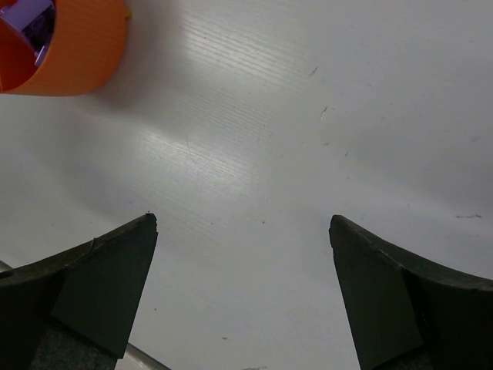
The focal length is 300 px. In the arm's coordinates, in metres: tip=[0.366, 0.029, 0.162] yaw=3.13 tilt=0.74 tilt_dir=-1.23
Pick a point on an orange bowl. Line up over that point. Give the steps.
Orange bowl: pixel (85, 53)
Going straight down, the gripper lands at: (296, 173)
Gap right in the picture ≈ -0.175 m
Gap up in the picture ≈ 0.108 m
Picture right, in the arm's axes = (cos(yaw), sin(yaw)) = (cos(3.13), sin(3.13)) = (-1.000, 0.012)
Picture up, in the arm's axes = (-sin(yaw), cos(yaw)) = (-0.012, -1.000)
Move = gap right × picture right + gap up × picture up = -0.175 × (-1.000, 0.012) + 0.108 × (-0.012, -1.000) = (0.174, -0.110) m
Target = tip + move = (0.366, 0.029) + (0.174, -0.110) = (0.540, -0.081) m
Distance to move = √(0.174² + (-0.110)²) = 0.206 m
Already lined up (within 0.02 m)? 0.206 ≥ 0.02, so no
